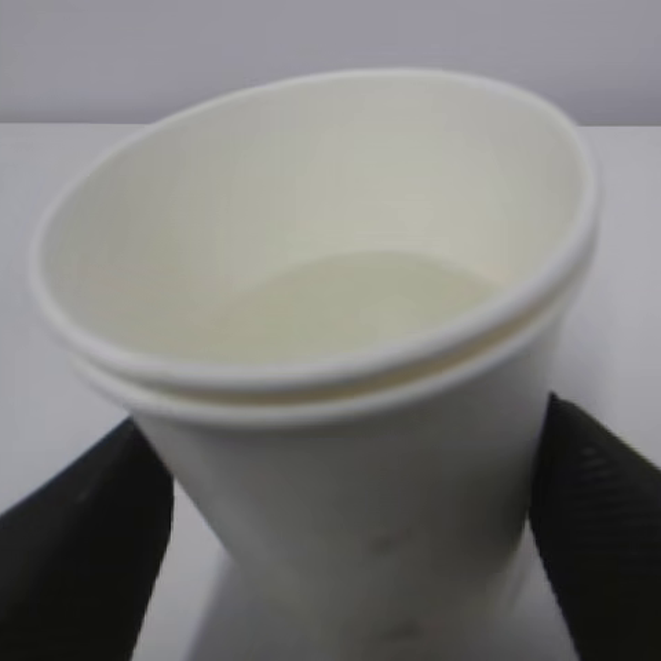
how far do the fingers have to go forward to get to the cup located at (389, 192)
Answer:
around 2.4 cm
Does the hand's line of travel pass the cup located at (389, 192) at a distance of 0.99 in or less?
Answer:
no
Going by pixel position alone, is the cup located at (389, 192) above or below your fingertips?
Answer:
above
